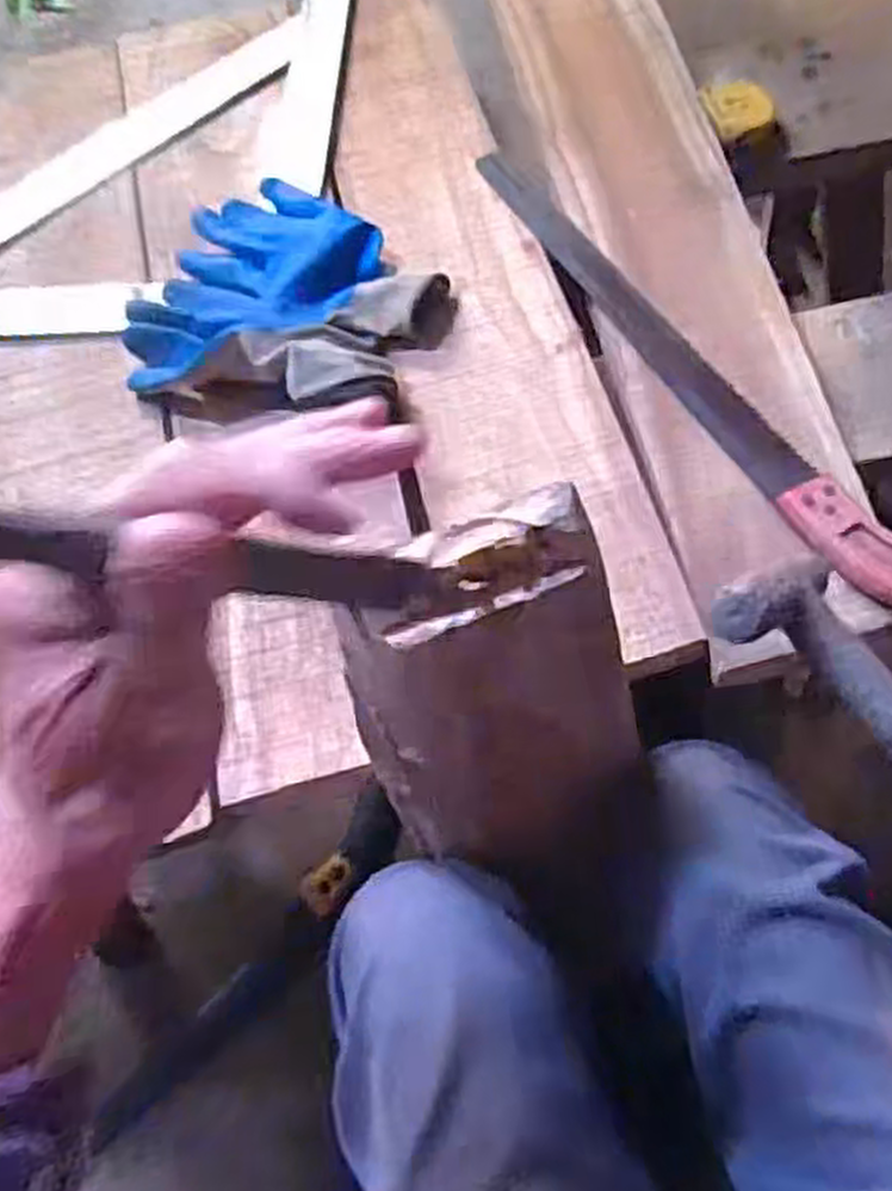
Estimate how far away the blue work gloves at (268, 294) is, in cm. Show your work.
Edges: (129, 305), (453, 305)
Physical size ≈ 21.5 cm
Apparent size = 453 − 129 = 324 px
Focal length ≈ 950 px
Depth = focal length × physical size / apparent size = 950 × 21.5 / 324 = 63.0 cm
